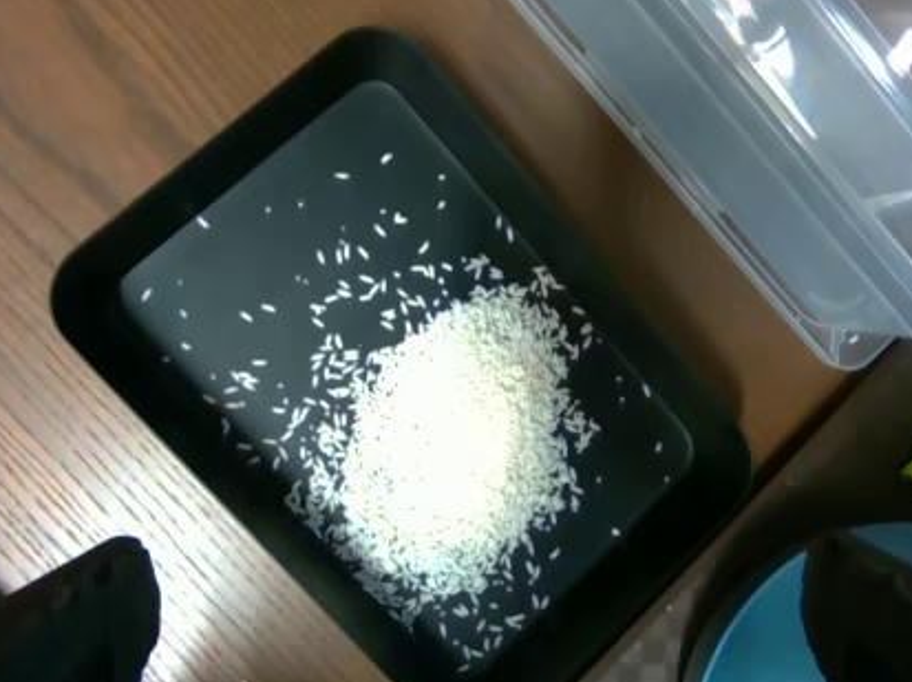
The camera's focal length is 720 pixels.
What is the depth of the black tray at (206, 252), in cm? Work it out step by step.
Actual span ≈ 29.2 cm
Edges: (201, 148), (637, 617)
Apparent span = √((637 − 201)² + (617 − 148)²) = 640 px
Depth = focal length × actual span ÷ apparent span = 720 × 29.2 ÷ 640 = 32.9 cm
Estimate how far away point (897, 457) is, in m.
0.377
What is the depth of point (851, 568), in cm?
8.5
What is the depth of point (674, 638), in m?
0.356
